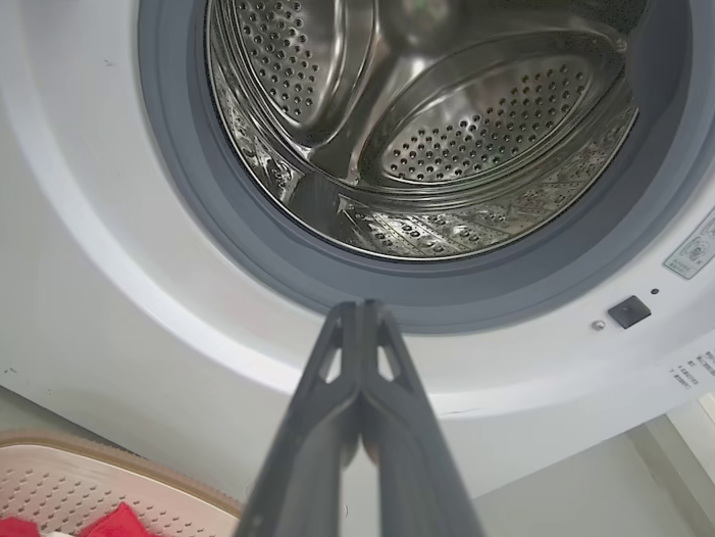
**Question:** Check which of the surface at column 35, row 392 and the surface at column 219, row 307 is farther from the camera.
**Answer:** the surface at column 35, row 392

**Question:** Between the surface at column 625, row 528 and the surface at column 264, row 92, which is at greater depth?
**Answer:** the surface at column 625, row 528

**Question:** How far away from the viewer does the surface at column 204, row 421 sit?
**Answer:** about 45.8 cm

